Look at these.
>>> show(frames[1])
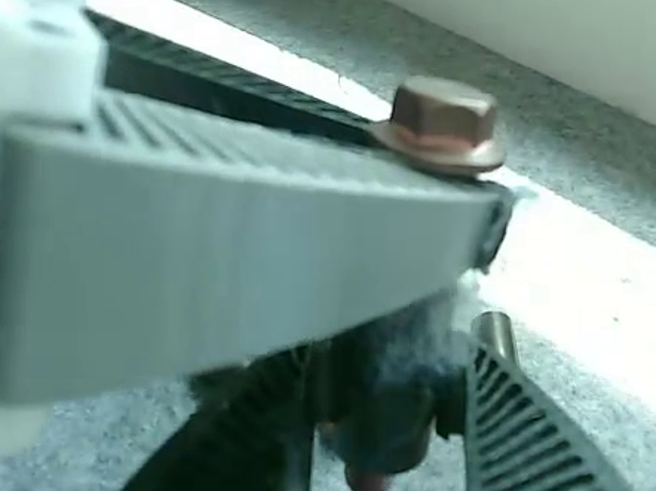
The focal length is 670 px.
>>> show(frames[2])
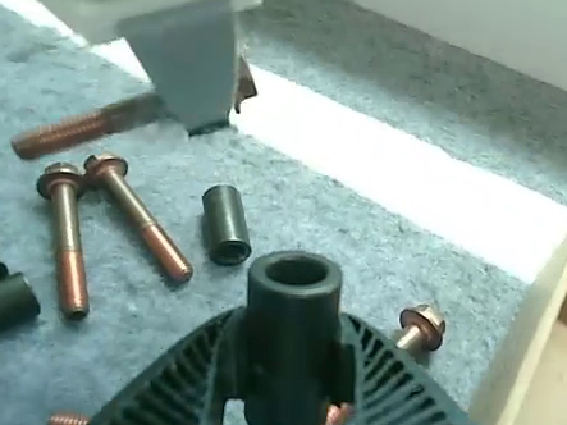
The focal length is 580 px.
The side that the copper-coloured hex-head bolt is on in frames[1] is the right.
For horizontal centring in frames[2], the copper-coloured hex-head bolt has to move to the right.
